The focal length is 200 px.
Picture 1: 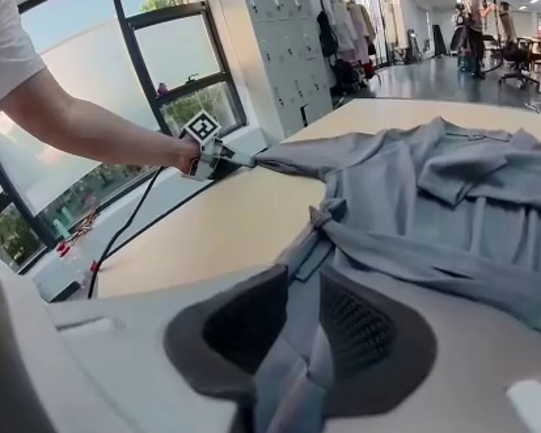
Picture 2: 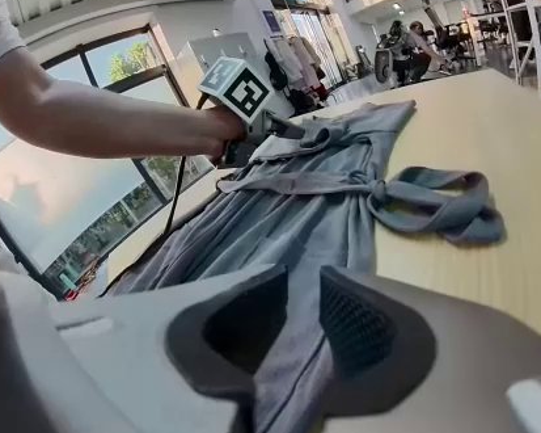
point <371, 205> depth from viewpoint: 18.8 cm
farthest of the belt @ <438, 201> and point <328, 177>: point <328, 177>
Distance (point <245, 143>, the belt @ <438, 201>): 26.6 cm
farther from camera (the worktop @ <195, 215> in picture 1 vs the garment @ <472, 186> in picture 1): the worktop
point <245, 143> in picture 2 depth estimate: 29.4 cm
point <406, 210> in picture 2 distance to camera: 16.6 cm
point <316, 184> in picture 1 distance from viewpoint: 35.1 cm
